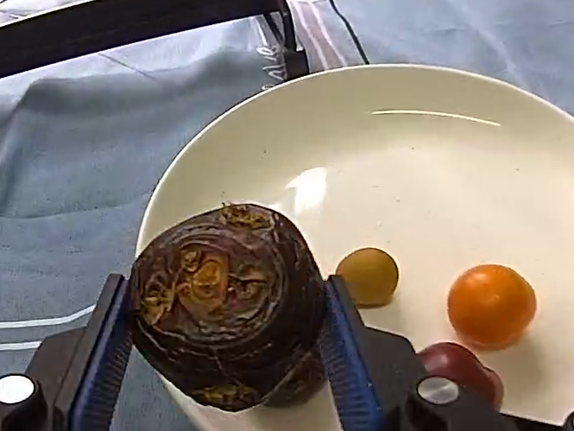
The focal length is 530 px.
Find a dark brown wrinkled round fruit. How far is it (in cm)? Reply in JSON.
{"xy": [226, 307], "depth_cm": 10.2}
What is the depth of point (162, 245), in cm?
11.5
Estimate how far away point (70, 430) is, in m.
0.072
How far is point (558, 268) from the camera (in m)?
0.220
